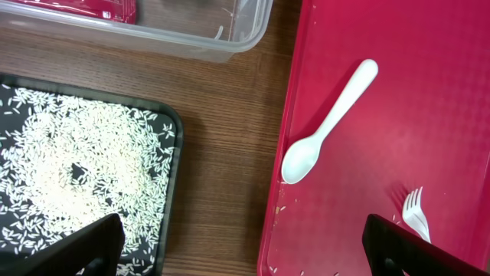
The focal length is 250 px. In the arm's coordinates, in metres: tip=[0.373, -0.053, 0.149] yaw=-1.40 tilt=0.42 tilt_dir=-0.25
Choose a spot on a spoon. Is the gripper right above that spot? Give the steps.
Spoon: pixel (303, 150)
Going straight down, the gripper lands at: (216, 160)
Offset right in the picture ≈ 0.090 m
Offset up in the picture ≈ 0.011 m
Picture right, in the arm's axes = (cos(yaw), sin(yaw)) = (cos(-1.40), sin(-1.40)) = (0.170, -0.985)
Picture up, in the arm's axes = (-sin(yaw), cos(yaw)) = (0.985, 0.170)
Move = offset right × picture right + offset up × picture up = 0.090 × (0.170, -0.985) + 0.011 × (0.985, 0.170) = (0.026, -0.087) m
Goal = tip + move = (0.373, -0.053) + (0.026, -0.087) = (0.399, -0.140) m
Length of the move = √(0.026² + (-0.087)²) = 0.091 m
Lined up (within 0.02 m)? 0.091 ≥ 0.02, so no
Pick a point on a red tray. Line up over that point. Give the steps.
Red tray: pixel (407, 142)
Going straight down, the gripper lands at: (216, 160)
Offset right in the picture ≈ 0.223 m
Offset up in the picture ≈ 0.017 m
Picture right, in the arm's axes = (cos(yaw), sin(yaw)) = (cos(-1.40), sin(-1.40)) = (0.170, -0.985)
Picture up, in the arm's axes = (-sin(yaw), cos(yaw)) = (0.985, 0.170)
Move = offset right × picture right + offset up × picture up = 0.223 × (0.170, -0.985) + 0.017 × (0.985, 0.170) = (0.055, -0.217) m
Goal = tip + move = (0.373, -0.053) + (0.055, -0.217) = (0.428, -0.270) m
Length of the move = √(0.055² + (-0.217)²) = 0.224 m
Already lined up (within 0.02 m)? 0.224 ≥ 0.02, so no
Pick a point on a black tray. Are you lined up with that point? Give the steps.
Black tray: pixel (12, 80)
Going straight down, the gripper lands at: (216, 160)
Offset right in the picture ≈ -0.174 m
Offset up in the picture ≈ 0.074 m
Picture right, in the arm's axes = (cos(yaw), sin(yaw)) = (cos(-1.40), sin(-1.40)) = (0.170, -0.985)
Picture up, in the arm's axes = (-sin(yaw), cos(yaw)) = (0.985, 0.170)
Move = offset right × picture right + offset up × picture up = -0.174 × (0.170, -0.985) + 0.074 × (0.985, 0.170) = (0.043, 0.184) m
Goal = tip + move = (0.373, -0.053) + (0.043, 0.184) = (0.416, 0.131) m
Length of the move = √(0.043² + 0.184²) = 0.189 m
Lined up (within 0.02 m)? 0.189 ≥ 0.02, so no
